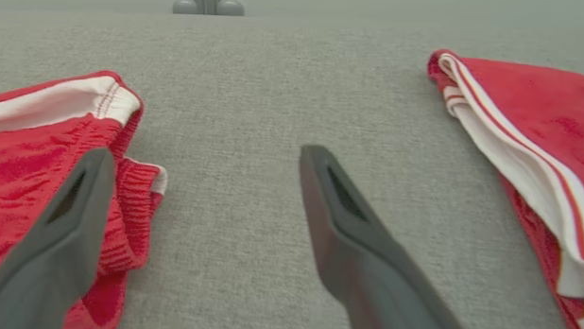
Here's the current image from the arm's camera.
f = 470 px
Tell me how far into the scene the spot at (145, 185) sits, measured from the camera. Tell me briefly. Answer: 0.202m from the camera.
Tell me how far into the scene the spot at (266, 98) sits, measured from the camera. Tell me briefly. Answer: 0.294m from the camera.
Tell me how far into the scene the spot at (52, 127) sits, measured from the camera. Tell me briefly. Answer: 0.212m from the camera.
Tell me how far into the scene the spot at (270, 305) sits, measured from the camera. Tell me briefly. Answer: 0.200m from the camera.
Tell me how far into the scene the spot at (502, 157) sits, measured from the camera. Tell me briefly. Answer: 0.251m from the camera.
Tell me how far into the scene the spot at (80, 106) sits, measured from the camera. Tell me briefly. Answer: 0.215m from the camera.
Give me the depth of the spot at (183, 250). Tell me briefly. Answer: Maybe 0.212m.
